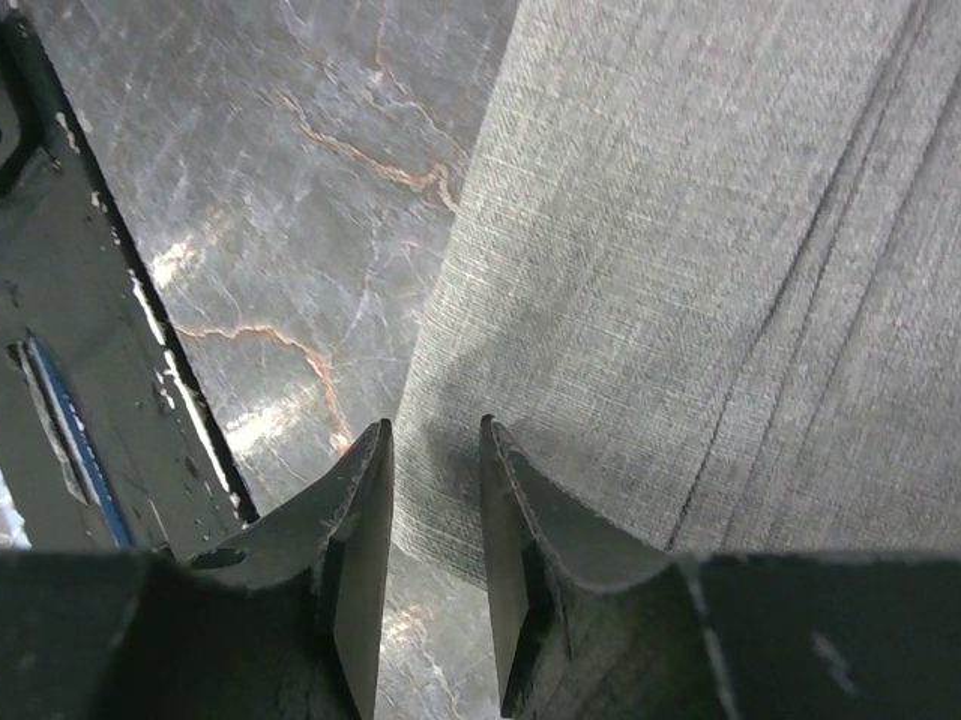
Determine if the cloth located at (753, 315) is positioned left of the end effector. no
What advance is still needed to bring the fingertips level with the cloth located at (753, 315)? The forward distance from the fingertips along the gripper's pointing direction to the cloth located at (753, 315) is 1.4 centimetres.
